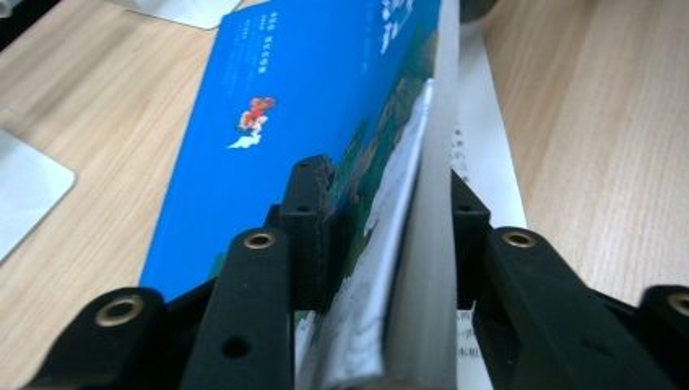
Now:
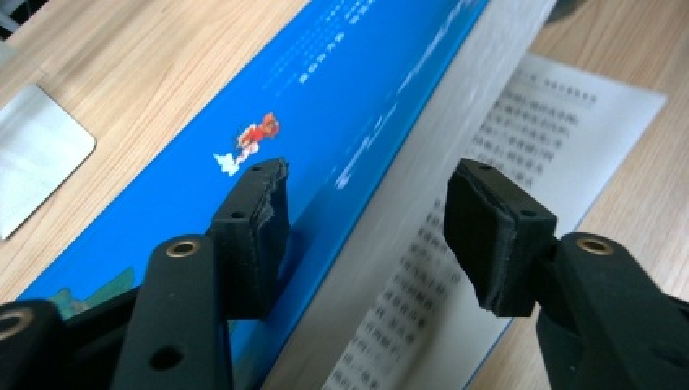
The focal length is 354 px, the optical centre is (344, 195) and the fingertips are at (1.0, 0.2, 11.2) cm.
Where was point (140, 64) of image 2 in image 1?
[116, 100]
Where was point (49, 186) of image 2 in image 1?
[27, 224]
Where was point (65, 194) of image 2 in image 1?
[47, 229]
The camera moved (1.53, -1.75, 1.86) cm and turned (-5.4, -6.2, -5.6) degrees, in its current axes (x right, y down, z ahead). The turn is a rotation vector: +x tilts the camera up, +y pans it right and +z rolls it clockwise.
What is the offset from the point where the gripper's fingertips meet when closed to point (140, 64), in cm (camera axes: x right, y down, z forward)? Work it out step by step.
In image 1: (116, 100)
Lens distortion: small
With the camera's turn undone = (116, 100) rotated by (5.4, 6.2, 5.6) degrees = (172, 50)
Parallax in x = 172 − 140 = 32 px
Pixels from centre = 172 − 344 = -172 px
Depth = (focal length × move right − pixels from centre × move ahead) / parallax = (354 × 1.53 − (-172) × 1.86) / 32 = (541.62 − (-319.92)) / 32 = 861.54 / 32 = 26.9 cm
Right of the camera ≈ -15.7 cm
Down from the camera ≈ -10.1 cm
From the fingertips = (right, down, depth) − fingertips = (-15.7, -10.1, 26.9) − (1.0, 0.2, 11.2) = (-16.7, -10.3, 15.7) cm
Would the fingertips close on that exact spot? no
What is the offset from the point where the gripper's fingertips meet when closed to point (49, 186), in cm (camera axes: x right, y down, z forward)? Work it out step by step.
In image 1: (27, 224)
Lens distortion: small
With the camera's turn undone = (27, 224) rotated by (5.4, 6.2, 5.6) degrees = (90, 163)
Parallax in x = 90 − 49 = 41 px
Pixels from centre = 90 − 344 = -254 px
Depth = (focal length × move right − pixels from centre × move ahead) / parallax = (354 × 1.53 − (-254) × 1.86) / 41 = (541.62 − (-472.44)) / 41 = 1014.06 / 41 = 24.7 cm
Right of the camera ≈ -20.9 cm
Down from the camera ≈ -0.7 cm
From the fingertips = (right, down, depth) − fingertips = (-20.9, -0.7, 24.7) − (1.0, 0.2, 11.2) = (-21.9, -0.9, 13.5) cm
Would the fingertips close on that exact spot? no
